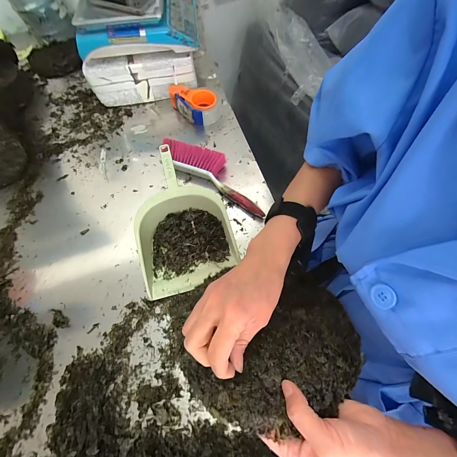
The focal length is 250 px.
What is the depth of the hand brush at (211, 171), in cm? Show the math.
Edges: (171, 158), (265, 215)
Real span parallel to the image plane ~ 29.6 cm
Span in the image = sqrt((265 - 171)**2 + (215 - 158)**2) = 110 px
Distance = focal length * real span / span in the image = 250 * 29.6 / 110 = 67.3 cm
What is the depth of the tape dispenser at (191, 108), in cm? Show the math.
Edges: (172, 104), (219, 104)
Real span parallel to the image plane ~ 15.2 cm
Span in the image = 219 - 172 = 47 px
Distance = focal length * real span / span in the image = 250 * 15.2 / 47 = 80.9 cm
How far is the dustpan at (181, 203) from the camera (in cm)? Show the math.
Edges: (159, 146), (201, 283)
Real span parallel to the image plane ~ 34.9 cm
Span in the image = sqrt((201 - 159)**2 + (283 - 146)**2) = 143 px
Distance = focal length * real span / span in the image = 250 * 34.9 / 143 = 61.0 cm
